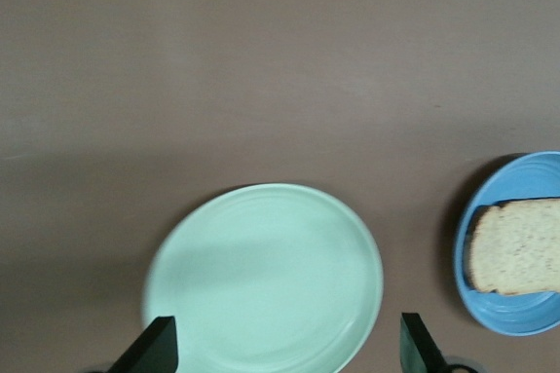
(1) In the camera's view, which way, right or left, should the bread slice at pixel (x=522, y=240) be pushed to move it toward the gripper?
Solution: left
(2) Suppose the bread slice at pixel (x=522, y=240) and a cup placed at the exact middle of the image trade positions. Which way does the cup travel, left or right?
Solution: right
